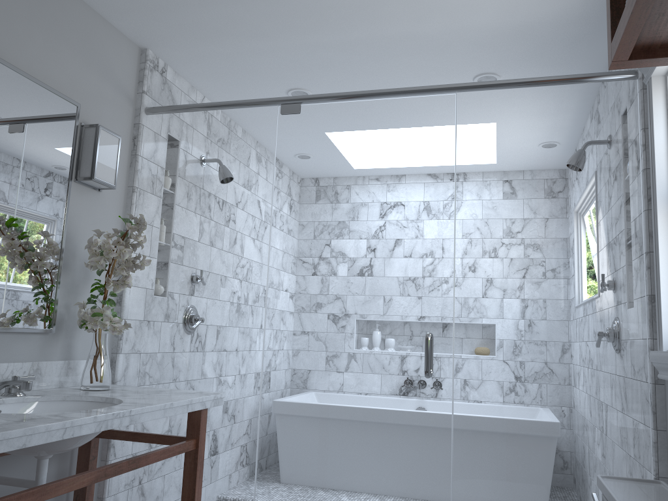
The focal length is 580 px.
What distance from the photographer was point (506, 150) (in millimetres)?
7138

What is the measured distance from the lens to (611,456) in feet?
15.2

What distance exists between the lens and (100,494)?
2631 mm

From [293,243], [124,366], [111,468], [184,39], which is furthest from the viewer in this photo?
[293,243]

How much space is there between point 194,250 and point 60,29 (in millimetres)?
3848

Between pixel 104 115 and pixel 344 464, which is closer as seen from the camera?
pixel 104 115

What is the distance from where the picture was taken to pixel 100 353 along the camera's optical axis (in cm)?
237

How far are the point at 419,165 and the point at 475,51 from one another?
465cm

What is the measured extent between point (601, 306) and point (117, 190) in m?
4.49

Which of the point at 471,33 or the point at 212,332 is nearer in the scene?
the point at 471,33

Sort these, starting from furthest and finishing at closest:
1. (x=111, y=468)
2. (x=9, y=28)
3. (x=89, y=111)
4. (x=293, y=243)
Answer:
(x=293, y=243)
(x=89, y=111)
(x=9, y=28)
(x=111, y=468)

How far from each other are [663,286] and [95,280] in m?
2.32

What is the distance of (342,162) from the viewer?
7542mm

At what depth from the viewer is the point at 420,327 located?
259 inches

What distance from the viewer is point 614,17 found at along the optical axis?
119 centimetres

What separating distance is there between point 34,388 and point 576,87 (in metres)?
6.32

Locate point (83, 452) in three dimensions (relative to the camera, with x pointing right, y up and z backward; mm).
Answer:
(-1060, -855, -2450)

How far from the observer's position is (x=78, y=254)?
252 cm

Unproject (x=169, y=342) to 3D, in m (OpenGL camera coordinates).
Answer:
(-1.56, -0.88, -5.49)

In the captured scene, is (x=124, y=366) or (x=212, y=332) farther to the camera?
(x=212, y=332)

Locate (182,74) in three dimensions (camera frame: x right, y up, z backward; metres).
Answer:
(-0.85, 0.98, -3.24)

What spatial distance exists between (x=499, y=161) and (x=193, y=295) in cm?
411

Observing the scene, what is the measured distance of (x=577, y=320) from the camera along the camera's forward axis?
6.11 m
